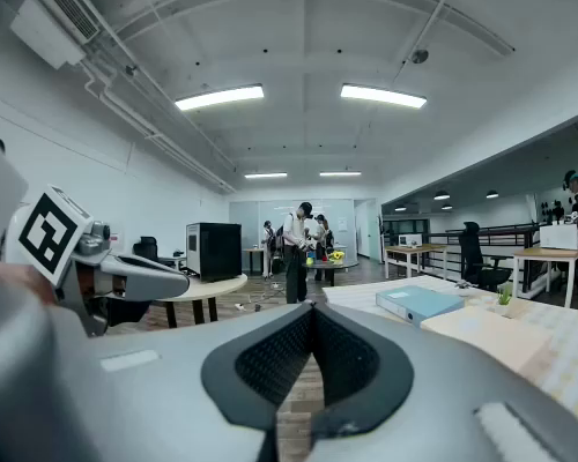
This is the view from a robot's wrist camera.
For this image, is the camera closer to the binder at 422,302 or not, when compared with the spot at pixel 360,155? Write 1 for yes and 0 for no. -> 1
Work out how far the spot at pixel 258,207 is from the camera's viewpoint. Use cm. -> 584.1
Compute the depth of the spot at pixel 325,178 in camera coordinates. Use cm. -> 568.8
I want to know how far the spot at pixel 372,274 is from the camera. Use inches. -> 166.5
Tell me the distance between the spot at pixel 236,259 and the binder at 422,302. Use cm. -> 139.8
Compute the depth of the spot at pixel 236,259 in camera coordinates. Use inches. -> 60.6
